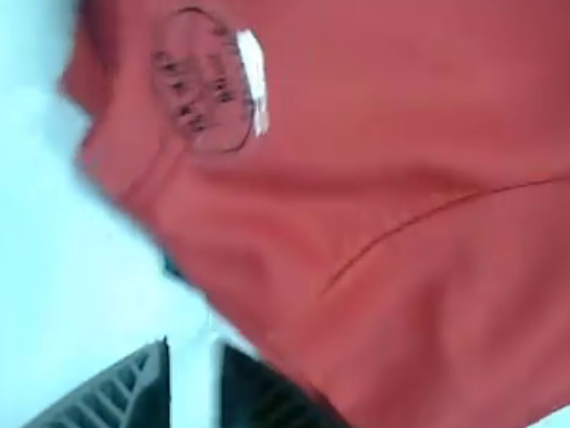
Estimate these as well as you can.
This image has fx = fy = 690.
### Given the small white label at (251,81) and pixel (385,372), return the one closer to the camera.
the small white label at (251,81)

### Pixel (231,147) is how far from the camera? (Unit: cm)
approx. 19.6 cm

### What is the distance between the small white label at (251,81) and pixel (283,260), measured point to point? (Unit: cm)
approx. 5.3 cm

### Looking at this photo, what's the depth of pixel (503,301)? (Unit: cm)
approx. 22.5 cm

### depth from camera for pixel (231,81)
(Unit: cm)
approx. 19.0 cm

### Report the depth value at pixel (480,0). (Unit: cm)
approx. 19.4 cm

